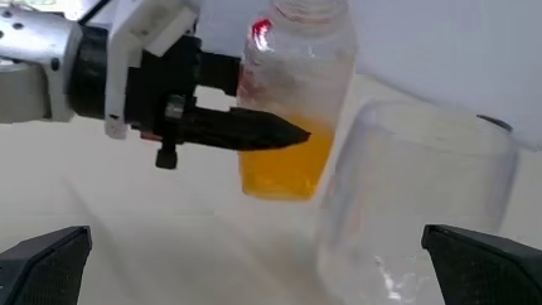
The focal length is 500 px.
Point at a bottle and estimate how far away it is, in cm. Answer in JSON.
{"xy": [299, 56], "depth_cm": 26.2}
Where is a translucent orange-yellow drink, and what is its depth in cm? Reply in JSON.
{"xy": [280, 173], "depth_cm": 31.2}
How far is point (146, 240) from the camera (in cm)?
38.3
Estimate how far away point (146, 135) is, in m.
0.292
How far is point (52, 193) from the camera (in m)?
0.423
